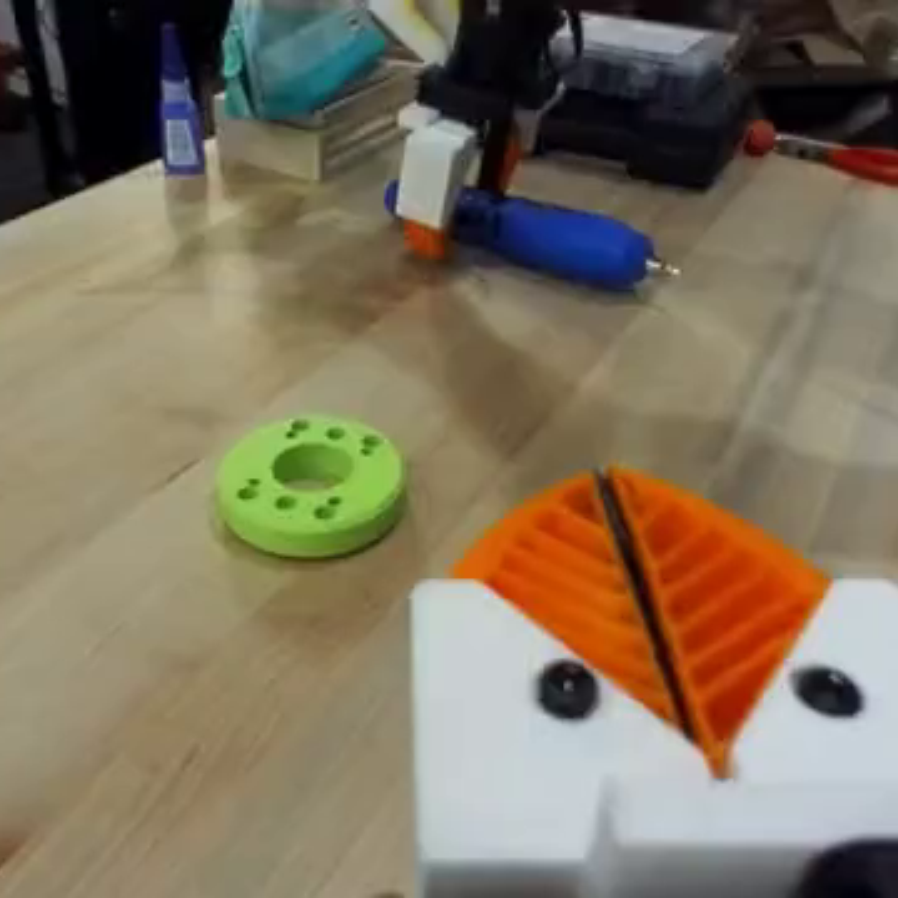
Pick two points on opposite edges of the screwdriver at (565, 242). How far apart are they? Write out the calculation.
True size ≈ 4.5 cm
Edges: (557, 274), (574, 209)
Size in pixels = sqrt((574 - 557)^2 + (274 - 209)^2) = 67 px
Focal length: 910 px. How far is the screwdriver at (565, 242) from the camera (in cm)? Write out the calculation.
Distance from the camera = focal length * true size / size in pixels = 910 * 4.5 / 67 = 61.1 cm
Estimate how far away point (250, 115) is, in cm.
72.2
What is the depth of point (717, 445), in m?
0.487
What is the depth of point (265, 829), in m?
0.304
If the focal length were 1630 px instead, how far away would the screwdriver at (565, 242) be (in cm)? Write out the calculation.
Distance from the camera = focal length * true size / size in pixels = 1630 * 4.5 / 67 = 109.5 cm
